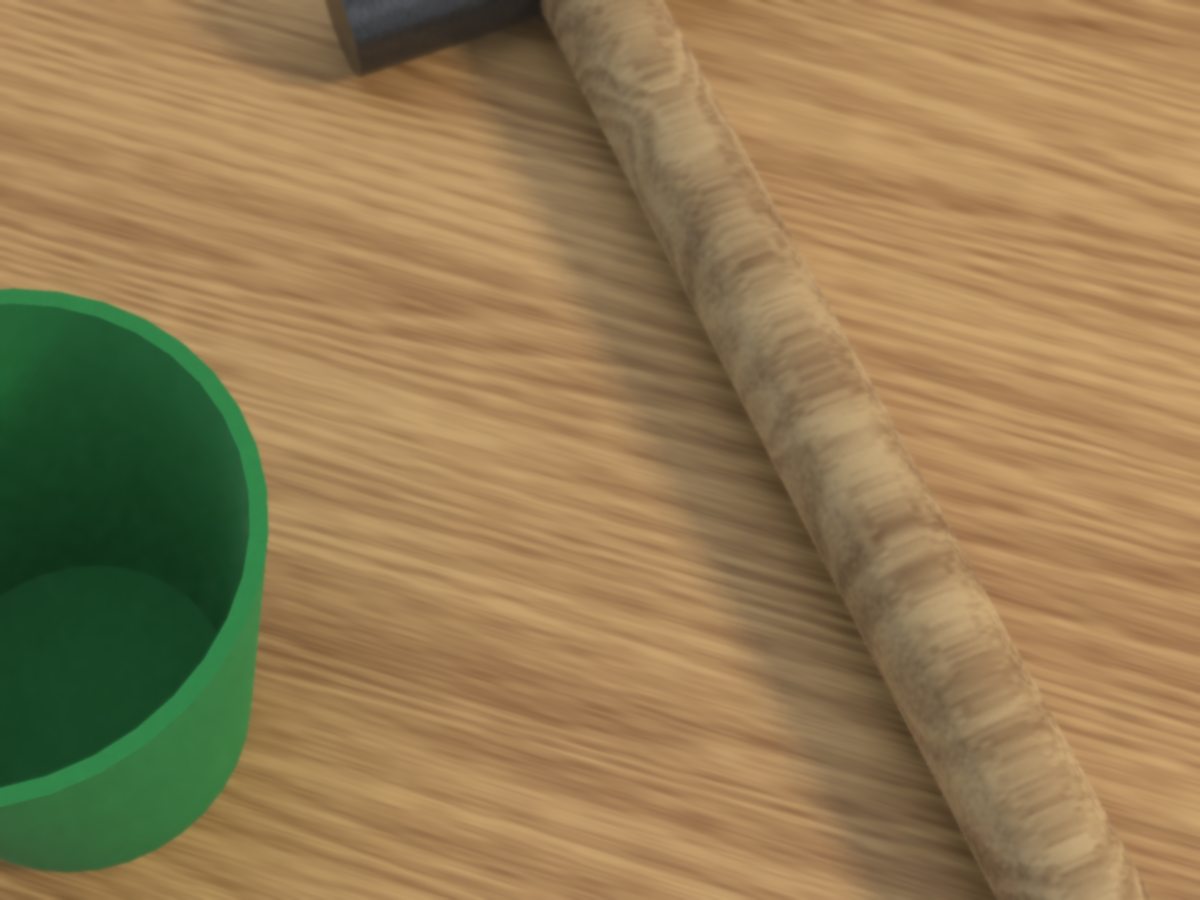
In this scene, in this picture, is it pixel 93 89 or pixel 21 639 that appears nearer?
pixel 21 639

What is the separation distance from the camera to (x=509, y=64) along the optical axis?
48.1cm

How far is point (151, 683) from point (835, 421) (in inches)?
5.56

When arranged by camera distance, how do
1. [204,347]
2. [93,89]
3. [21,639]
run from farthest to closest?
1. [93,89]
2. [204,347]
3. [21,639]

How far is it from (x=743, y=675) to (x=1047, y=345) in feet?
0.328

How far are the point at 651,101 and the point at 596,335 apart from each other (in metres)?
0.050

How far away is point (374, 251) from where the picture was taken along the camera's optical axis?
0.458m

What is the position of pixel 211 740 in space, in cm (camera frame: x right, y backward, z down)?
(-6.6, -36.0, 4.9)

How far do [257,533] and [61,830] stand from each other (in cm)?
6.0

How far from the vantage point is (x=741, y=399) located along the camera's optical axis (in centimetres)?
43.1

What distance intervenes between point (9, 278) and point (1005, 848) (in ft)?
0.779

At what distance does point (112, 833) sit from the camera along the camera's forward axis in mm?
366

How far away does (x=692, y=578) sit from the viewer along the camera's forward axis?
0.425 metres

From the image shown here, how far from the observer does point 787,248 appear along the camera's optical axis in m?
0.433

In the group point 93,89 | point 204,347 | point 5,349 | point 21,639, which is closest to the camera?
point 5,349

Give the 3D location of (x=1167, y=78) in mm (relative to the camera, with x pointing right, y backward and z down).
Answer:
(128, -482, -84)

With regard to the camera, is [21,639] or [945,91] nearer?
[21,639]

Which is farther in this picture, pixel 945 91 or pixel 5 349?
pixel 945 91

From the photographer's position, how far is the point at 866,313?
0.453 meters

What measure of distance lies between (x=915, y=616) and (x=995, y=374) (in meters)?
0.073

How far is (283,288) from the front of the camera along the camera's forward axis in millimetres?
454

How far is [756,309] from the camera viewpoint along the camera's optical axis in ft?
1.393

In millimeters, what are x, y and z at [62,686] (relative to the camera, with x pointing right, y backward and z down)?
(-103, -409, 45)
